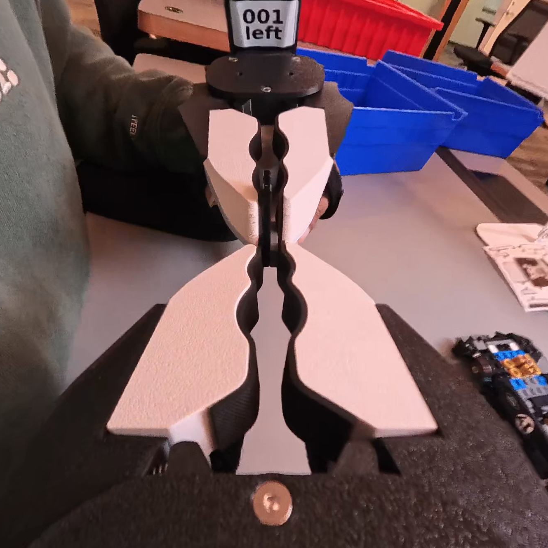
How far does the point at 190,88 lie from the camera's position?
0.274 metres

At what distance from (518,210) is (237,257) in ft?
2.025

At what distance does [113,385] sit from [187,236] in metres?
0.256

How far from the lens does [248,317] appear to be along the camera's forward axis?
101 millimetres

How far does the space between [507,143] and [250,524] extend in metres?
0.865

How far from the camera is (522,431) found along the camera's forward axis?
0.246 m

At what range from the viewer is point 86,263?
9.85 inches

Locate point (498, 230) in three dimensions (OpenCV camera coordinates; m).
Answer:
(0.322, -0.064, 0.481)

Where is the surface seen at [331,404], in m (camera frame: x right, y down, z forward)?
(0.012, 0.027, 0.068)

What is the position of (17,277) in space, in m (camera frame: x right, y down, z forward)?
(-0.113, 0.001, 0.145)

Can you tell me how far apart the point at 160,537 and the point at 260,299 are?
9.56 inches

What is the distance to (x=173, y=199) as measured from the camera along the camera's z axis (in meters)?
0.317

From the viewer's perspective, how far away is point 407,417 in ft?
0.217

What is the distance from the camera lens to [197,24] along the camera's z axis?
0.612 metres

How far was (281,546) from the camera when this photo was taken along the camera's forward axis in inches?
1.80

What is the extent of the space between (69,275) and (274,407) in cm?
15.8

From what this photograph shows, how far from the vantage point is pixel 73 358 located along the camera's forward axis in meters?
0.215
